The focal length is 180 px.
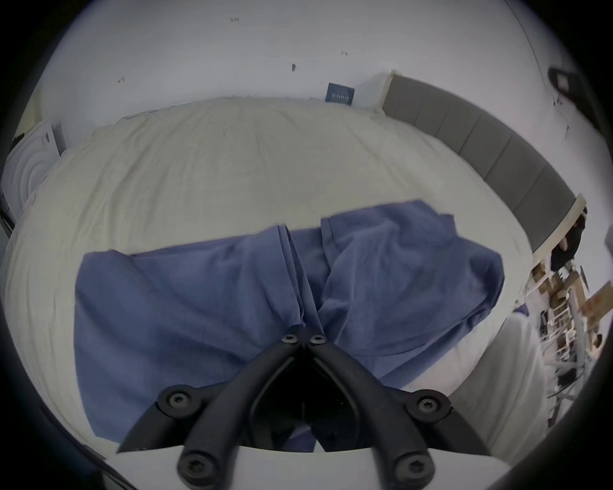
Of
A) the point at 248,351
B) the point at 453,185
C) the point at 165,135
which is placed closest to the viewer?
the point at 248,351

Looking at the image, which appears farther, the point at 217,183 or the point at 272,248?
the point at 217,183

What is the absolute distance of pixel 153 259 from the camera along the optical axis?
132mm

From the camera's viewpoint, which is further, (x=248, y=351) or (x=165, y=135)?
(x=165, y=135)

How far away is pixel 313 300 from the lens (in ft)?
0.438

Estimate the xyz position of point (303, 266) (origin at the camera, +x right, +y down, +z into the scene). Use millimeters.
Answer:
(-3, 17, 152)

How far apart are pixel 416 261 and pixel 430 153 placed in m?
0.547

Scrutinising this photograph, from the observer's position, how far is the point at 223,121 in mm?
347

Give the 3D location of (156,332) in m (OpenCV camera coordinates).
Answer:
(-0.114, 0.066, 0.097)

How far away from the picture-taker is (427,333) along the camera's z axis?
12.6 centimetres

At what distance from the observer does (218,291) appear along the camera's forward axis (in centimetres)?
13.1

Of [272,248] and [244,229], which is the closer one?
[272,248]

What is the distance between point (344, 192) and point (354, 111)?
700 mm

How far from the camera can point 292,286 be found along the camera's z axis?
13.3 centimetres

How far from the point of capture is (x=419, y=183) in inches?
13.13

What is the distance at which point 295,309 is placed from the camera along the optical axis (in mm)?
124

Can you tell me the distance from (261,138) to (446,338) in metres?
0.410

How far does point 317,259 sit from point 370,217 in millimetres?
83

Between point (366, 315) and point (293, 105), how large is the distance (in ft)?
2.386

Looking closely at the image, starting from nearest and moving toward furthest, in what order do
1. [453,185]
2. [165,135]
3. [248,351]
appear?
1. [248,351]
2. [165,135]
3. [453,185]

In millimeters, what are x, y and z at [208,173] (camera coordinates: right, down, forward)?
(-137, -102, 219)

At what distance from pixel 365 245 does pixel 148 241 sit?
8.79 inches

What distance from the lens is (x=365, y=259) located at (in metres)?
0.162
